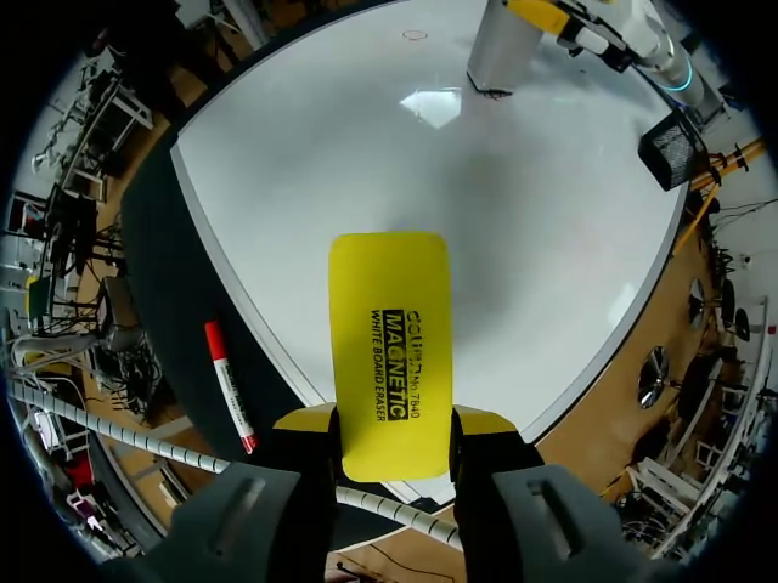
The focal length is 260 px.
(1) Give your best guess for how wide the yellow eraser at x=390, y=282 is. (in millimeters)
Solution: 43mm
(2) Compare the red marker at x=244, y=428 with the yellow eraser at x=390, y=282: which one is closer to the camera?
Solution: the yellow eraser
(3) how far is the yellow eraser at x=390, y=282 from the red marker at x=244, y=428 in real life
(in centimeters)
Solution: 21.7cm
